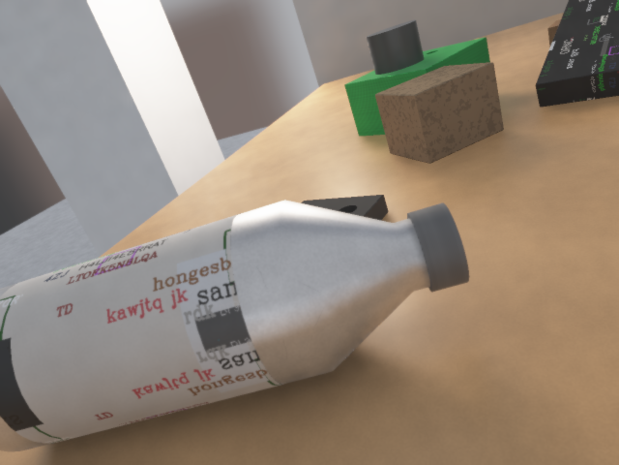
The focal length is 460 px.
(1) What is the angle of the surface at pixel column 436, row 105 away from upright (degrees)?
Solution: 0
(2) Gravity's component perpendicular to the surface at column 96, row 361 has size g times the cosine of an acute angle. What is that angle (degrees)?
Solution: 72
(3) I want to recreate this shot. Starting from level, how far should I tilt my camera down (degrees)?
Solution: 23
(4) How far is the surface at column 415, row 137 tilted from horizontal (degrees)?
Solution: 90
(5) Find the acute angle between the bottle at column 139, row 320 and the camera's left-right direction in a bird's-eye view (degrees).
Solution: 0
